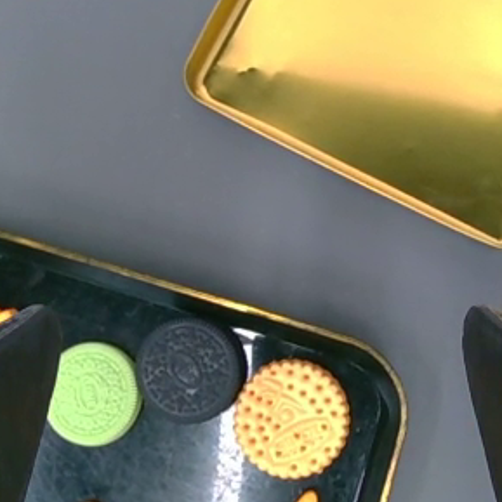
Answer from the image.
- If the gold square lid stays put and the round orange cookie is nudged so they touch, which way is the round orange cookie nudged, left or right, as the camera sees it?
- Right
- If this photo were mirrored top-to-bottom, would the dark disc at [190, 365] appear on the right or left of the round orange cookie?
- Left
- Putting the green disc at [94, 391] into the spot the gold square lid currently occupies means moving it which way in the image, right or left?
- Right
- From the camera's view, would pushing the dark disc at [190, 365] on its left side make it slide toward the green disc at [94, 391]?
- No
